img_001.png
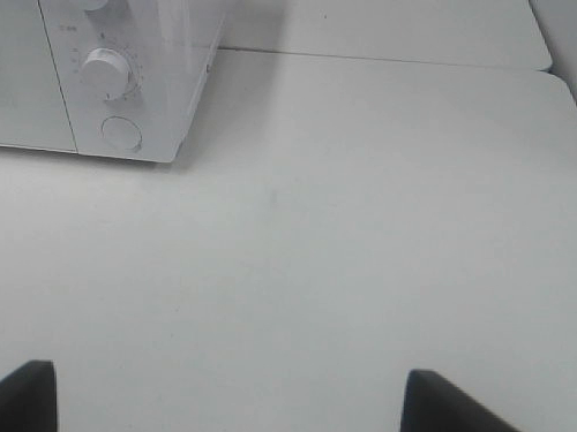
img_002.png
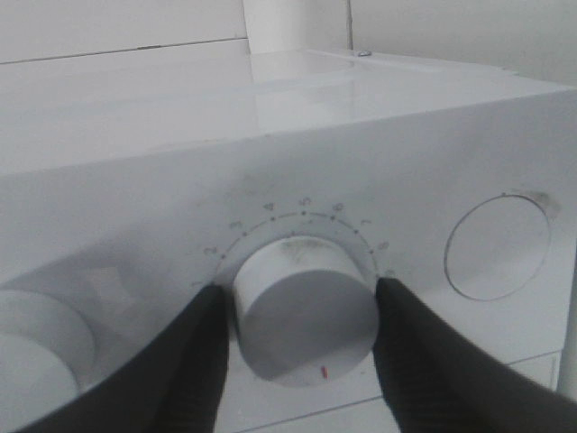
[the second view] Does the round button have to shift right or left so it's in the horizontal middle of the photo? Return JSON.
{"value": "left"}
